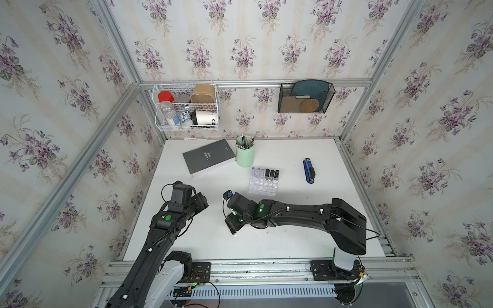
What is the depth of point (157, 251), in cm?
47.2
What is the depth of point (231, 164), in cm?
108.8
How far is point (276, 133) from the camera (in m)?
1.246
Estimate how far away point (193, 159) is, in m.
1.074
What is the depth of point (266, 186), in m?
0.978
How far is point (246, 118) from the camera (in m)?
1.169
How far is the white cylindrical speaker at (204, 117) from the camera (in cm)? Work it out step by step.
True span: about 12.6 cm
Edge pixels: (191, 117), (217, 117)
Span in pixels = 217 - 191 = 26 px
Focal length: about 190 px
Depth = focal length * true span / span in pixels = 190 * 12.6 / 26 = 92.1 cm
